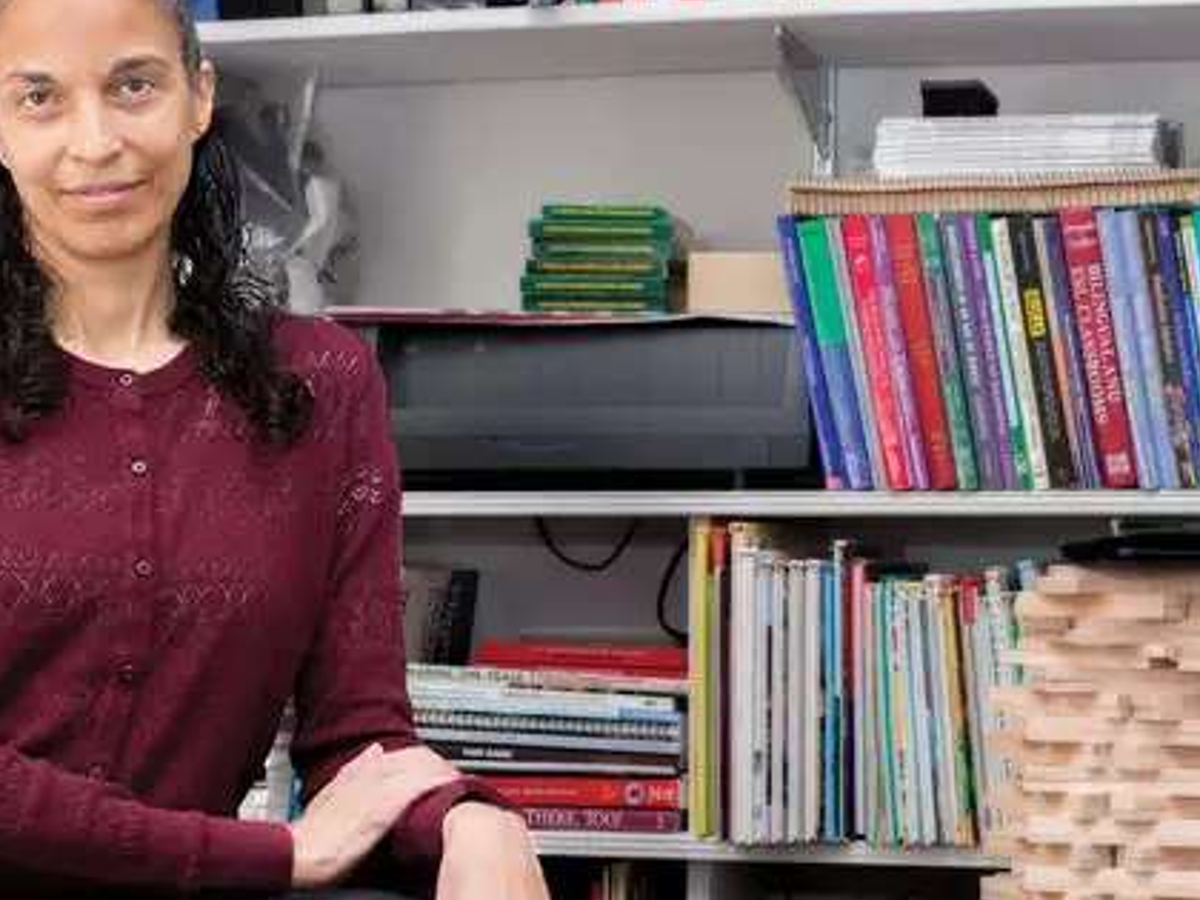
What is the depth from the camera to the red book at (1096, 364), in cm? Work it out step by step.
Opposite edges: (1076, 210), (1123, 488)
Actual size across the line of sight ≈ 25.6 cm
Size in the image = √((1123 − 1076)² + (488 − 210)²) = 282 px
Focal length ≈ 2770 px
Distance = focal length × actual size ÷ size in the image = 2770 × 25.6 ÷ 282 = 251.5 cm
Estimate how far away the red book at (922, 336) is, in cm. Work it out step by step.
Opposite edges: (898, 214), (943, 491)
Actual size across the line of sight ≈ 25.8 cm
Size in the image = √((943 − 898)² + (491 − 214)²) = 281 px
Distance = focal length × actual size ÷ size in the image = 2770 × 25.8 ÷ 281 = 254.3 cm
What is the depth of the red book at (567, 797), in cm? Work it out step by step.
Opposite edges: (484, 790), (684, 791)
Actual size across the line of sight ≈ 18.8 cm
Size in the image = √((684 − 484)² + (791 − 790)²) = 200 px
Distance = focal length × actual size ÷ size in the image = 2770 × 18.8 ÷ 200 = 260.4 cm
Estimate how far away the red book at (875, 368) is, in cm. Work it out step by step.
Opposite edges: (854, 215), (900, 490)
Actual size across the line of sight ≈ 25.7 cm
Size in the image = √((900 − 854)² + (490 − 215)²) = 279 px
Distance = focal length × actual size ÷ size in the image = 2770 × 25.7 ÷ 279 = 255.2 cm
